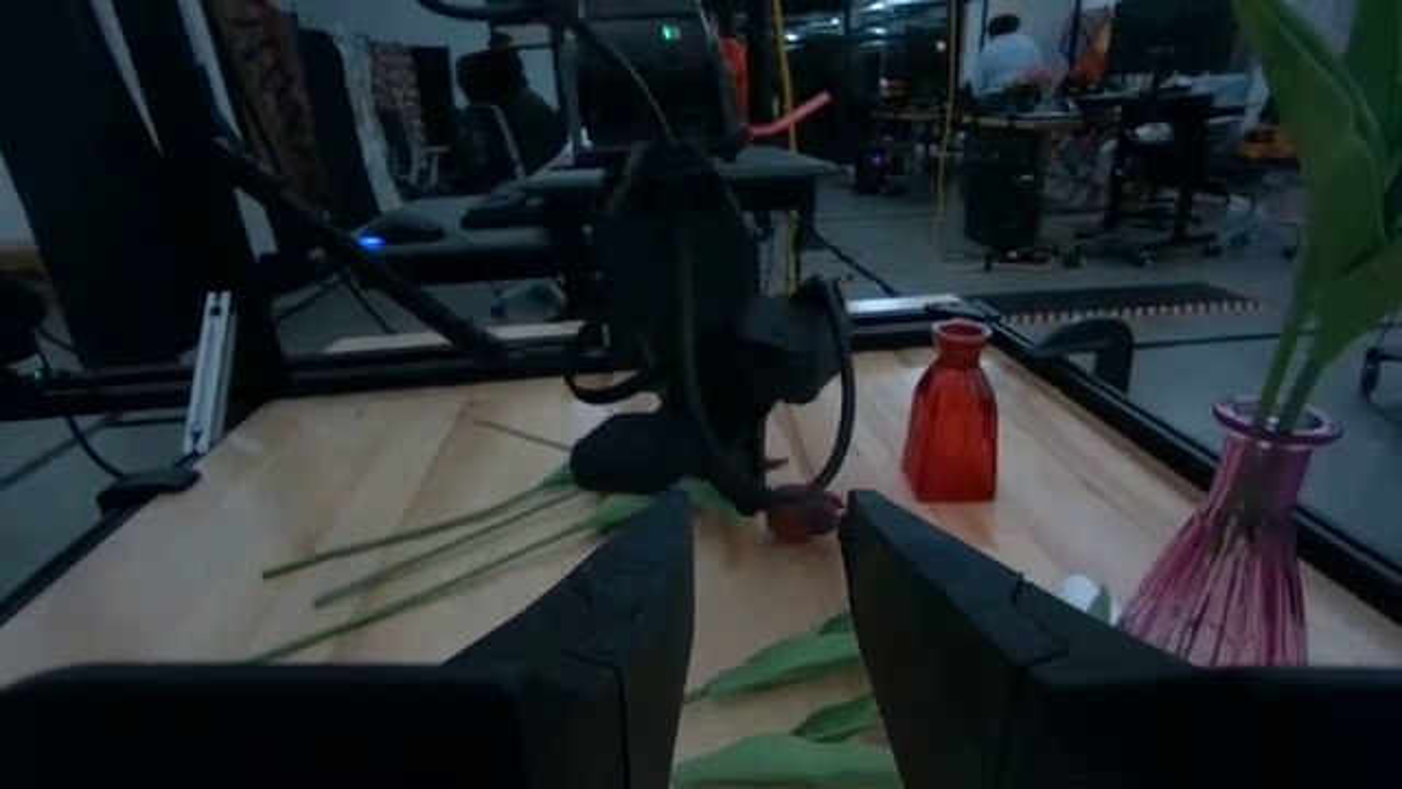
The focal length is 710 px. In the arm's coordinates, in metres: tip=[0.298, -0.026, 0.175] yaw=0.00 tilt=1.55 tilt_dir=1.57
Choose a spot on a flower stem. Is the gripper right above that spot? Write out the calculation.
Flower stem: at (382, 577)
Going straight down, the gripper lands: below the image
Error right in the image ~ -0.211 m
Error up in the image ~ 0.249 m
Image right, in the arm's axes = (cos(yaw), sin(yaw)) = (cos(0.00), sin(0.00)) = (1.000, 0.000)
Image up, in the arm's axes = (-sin(yaw), cos(yaw)) = (0.000, 1.000)
Move = error right * image right + error up * image up = -0.211 * (1.000, 0.000) + 0.249 * (0.000, 1.000) = (-0.211, 0.249) m
New position = tip + move = (0.298, -0.026) + (-0.211, 0.249) = (0.087, 0.223) m
Distance to move = sqrt((-0.211)**2 + 0.249**2) = 0.326 m
Lined up (within 0.02 m)? 0.326 >= 0.02, so no
